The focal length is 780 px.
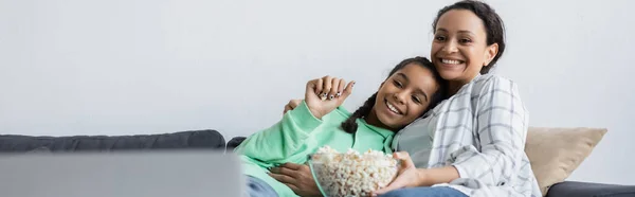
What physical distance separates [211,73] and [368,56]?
49 cm

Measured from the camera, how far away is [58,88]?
2303 mm

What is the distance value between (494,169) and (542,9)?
3.77 ft

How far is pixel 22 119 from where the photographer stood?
2.29 m

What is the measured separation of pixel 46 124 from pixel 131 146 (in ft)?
1.09

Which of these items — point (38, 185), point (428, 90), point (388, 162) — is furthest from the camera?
point (428, 90)

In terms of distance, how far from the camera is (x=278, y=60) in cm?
238

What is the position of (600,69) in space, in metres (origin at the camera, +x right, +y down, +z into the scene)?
(0.92, -0.09, 2.55)

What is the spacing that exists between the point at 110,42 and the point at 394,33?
0.86 meters

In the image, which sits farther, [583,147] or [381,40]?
[381,40]

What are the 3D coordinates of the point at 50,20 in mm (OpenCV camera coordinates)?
(-777, -226, 2279)

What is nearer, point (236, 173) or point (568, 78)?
point (236, 173)

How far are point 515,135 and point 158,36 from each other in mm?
1177

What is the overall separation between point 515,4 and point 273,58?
31.2 inches

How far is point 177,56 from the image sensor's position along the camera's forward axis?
2350mm

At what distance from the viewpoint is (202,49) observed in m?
2.36

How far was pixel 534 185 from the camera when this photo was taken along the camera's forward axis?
1705 mm

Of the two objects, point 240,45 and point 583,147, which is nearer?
point 583,147

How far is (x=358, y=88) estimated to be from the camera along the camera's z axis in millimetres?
2400

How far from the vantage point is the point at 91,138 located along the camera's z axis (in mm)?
2164

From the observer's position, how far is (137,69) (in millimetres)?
2326

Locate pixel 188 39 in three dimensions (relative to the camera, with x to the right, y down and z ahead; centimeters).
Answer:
(-39, -18, 235)

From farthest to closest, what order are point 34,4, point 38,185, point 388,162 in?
point 34,4, point 388,162, point 38,185
